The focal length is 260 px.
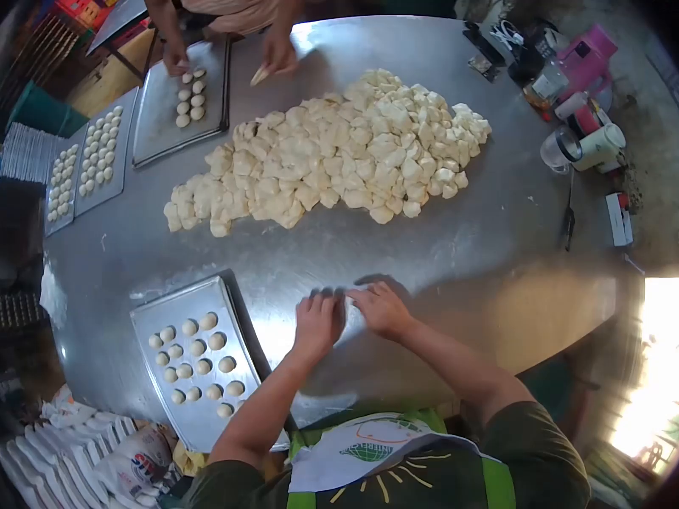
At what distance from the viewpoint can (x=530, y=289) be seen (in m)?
0.538

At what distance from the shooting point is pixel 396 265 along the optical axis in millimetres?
567

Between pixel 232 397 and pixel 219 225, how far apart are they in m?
0.411

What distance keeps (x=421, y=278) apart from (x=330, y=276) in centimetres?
20.4

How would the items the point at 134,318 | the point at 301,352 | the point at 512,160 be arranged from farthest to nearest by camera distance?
1. the point at 512,160
2. the point at 134,318
3. the point at 301,352

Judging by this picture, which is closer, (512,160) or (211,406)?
(211,406)

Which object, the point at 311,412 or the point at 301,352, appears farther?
the point at 311,412

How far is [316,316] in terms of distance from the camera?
1.664ft

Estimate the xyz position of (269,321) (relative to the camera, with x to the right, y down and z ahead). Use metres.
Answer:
(-0.154, 0.151, 0.555)

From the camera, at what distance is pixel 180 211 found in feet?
1.750

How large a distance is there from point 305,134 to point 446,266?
0.429m

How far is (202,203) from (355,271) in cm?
38.5

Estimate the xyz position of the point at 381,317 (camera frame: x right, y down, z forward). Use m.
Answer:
(0.082, 0.120, 0.487)

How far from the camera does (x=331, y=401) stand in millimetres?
540

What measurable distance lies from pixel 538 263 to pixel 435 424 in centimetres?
47.7

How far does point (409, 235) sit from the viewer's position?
0.570m

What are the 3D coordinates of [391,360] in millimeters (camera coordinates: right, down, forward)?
(116, 232, 533)

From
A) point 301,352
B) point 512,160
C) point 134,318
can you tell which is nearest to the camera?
point 301,352

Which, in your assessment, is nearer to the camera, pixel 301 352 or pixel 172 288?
pixel 301 352

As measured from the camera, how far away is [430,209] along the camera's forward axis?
1.849 feet

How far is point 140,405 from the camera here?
1.779ft

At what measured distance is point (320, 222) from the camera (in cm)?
56.7

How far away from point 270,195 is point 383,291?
0.311m
